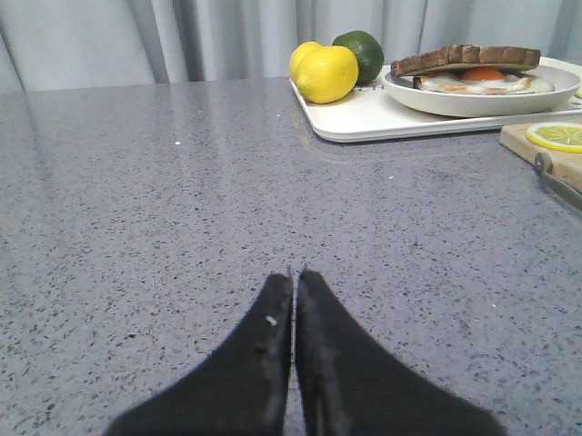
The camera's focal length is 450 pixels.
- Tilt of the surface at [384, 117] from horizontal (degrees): 2
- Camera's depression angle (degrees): 30
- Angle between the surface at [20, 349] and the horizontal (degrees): 0
